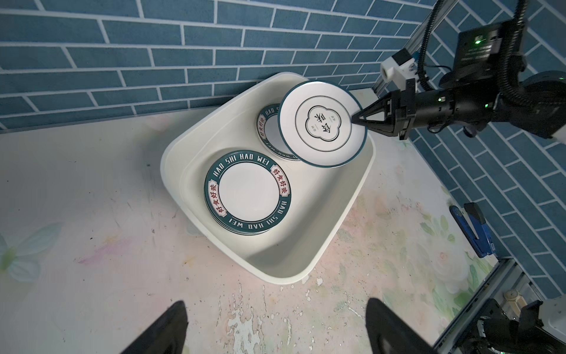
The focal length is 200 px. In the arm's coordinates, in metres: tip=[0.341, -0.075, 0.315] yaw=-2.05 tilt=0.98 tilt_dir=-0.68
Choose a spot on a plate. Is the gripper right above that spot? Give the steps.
Plate: at (246, 182)
Going straight down, the gripper lands at: (223, 308)
Gap right in the image ≈ 0.022 m
Gap up in the image ≈ 0.224 m
Image right, in the arm's axes = (cos(yaw), sin(yaw)) = (cos(-2.05), sin(-2.05)) = (-0.461, -0.887)
Image up, in the arm's axes = (-sin(yaw), cos(yaw)) = (0.887, -0.461)
Move = gap right × image right + gap up × image up = 0.022 × (-0.461, -0.887) + 0.224 × (0.887, -0.461) = (0.189, -0.123) m
New position = tip + move = (0.341, -0.075) + (0.189, -0.123) = (0.530, -0.198) m
Length of the move = √(0.189² + (-0.123)²) = 0.225 m
Lined up (within 0.02 m)? 0.225 ≥ 0.02, so no
